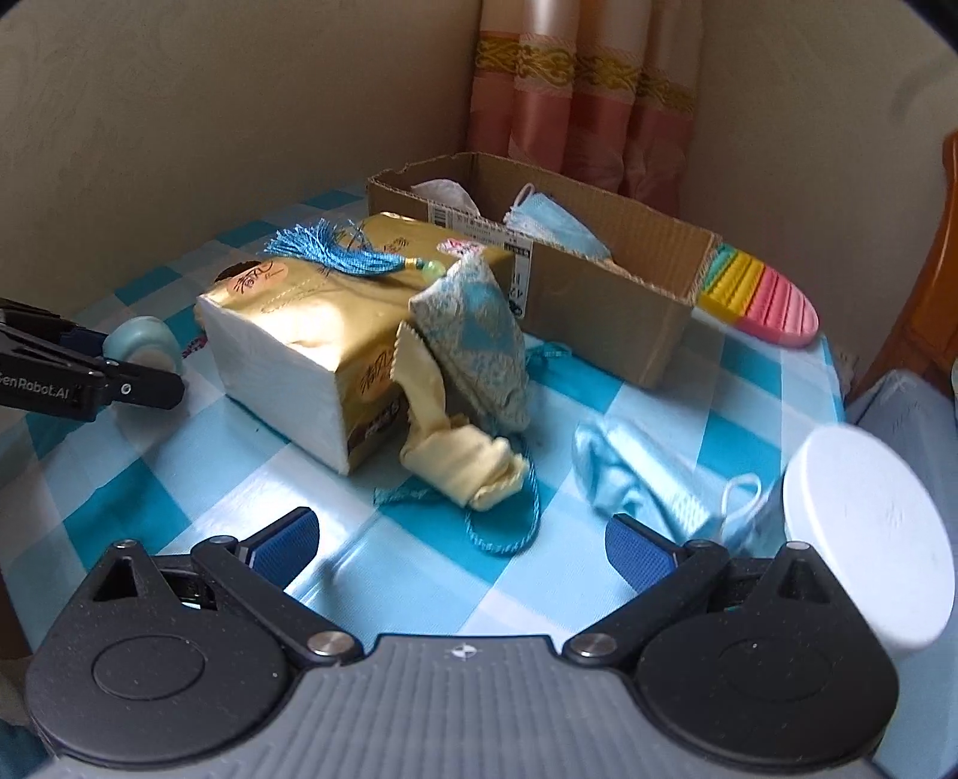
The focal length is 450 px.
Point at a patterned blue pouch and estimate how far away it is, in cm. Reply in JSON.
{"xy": [464, 317], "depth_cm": 17.1}
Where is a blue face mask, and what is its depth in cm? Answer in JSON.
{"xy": [533, 214], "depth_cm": 32.3}
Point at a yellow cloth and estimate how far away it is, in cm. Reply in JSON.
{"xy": [473, 469], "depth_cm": 16.6}
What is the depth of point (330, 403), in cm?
15.5
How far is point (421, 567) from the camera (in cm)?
15.9
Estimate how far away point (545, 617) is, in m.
0.148
